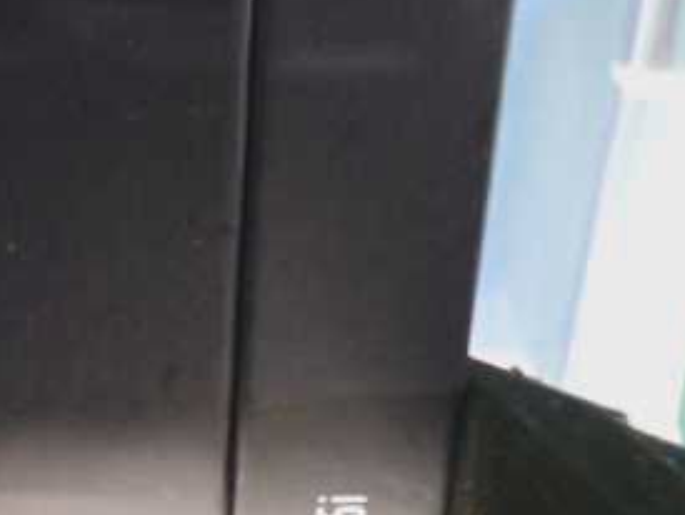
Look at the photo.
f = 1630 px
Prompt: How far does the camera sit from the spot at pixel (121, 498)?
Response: 14.8cm

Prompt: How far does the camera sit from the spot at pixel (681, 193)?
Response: 31.0cm

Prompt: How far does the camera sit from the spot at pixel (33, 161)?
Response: 13.0cm

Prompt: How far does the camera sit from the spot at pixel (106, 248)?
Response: 13.5cm

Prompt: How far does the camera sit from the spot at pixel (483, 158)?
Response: 13.3cm

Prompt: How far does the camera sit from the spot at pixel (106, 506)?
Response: 14.8cm

